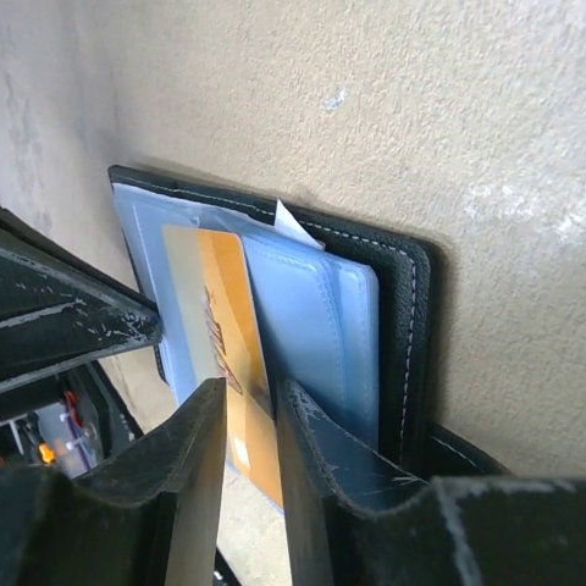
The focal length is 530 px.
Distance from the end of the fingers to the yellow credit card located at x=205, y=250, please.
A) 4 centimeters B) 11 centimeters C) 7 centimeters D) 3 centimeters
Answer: A) 4 centimeters
